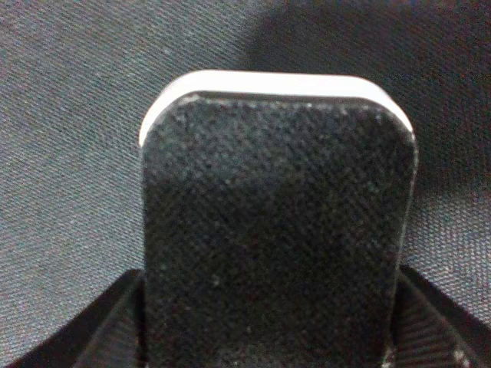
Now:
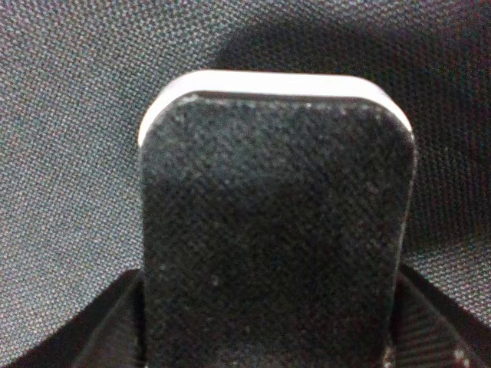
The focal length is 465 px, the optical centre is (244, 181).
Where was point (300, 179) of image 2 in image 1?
moved
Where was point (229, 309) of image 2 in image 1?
moved
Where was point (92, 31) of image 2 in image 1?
hidden
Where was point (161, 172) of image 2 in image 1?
moved
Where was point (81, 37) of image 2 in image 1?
hidden
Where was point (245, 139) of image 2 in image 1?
moved
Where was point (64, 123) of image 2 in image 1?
hidden
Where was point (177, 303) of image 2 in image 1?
moved
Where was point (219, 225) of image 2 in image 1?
moved
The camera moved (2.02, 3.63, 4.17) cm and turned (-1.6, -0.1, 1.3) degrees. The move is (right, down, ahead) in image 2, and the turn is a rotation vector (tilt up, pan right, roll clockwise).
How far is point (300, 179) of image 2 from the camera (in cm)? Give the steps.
In image 1: it moved, so can't triangulate
Depth ~ 9.3 cm
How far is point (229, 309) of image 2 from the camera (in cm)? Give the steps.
In image 1: it moved, so can't triangulate
Depth ~ 10.0 cm
